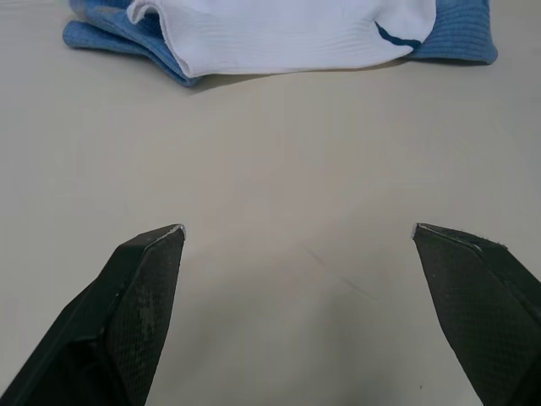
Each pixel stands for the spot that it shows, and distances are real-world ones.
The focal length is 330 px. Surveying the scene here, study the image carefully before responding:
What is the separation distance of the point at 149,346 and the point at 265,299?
0.062 metres

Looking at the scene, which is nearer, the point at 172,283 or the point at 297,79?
the point at 172,283

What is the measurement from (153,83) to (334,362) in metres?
0.175

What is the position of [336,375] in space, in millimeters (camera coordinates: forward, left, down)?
(109, -21, 57)

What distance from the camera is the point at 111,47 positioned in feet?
0.646

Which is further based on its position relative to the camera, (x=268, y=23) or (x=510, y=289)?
(x=268, y=23)

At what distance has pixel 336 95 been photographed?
216mm

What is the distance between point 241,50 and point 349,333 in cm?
17.8

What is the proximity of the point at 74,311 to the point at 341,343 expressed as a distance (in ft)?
0.295

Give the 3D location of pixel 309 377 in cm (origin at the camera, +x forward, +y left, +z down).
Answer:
(10.9, -1.3, 5.8)

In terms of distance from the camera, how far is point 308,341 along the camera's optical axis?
0.393ft

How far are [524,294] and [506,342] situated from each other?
0.40 inches

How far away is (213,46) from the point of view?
0.201 meters

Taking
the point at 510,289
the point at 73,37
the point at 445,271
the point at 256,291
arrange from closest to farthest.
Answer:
the point at 510,289 < the point at 445,271 < the point at 256,291 < the point at 73,37

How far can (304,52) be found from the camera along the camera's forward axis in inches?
9.13

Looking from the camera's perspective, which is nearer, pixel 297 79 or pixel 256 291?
pixel 256 291

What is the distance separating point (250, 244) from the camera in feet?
0.465

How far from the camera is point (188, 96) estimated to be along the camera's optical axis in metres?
0.195

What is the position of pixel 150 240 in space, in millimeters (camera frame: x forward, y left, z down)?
(79, 29, 9)

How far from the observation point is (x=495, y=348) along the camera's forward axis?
66 millimetres

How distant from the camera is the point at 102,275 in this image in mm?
65

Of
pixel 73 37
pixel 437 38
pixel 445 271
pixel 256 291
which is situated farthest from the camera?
pixel 437 38
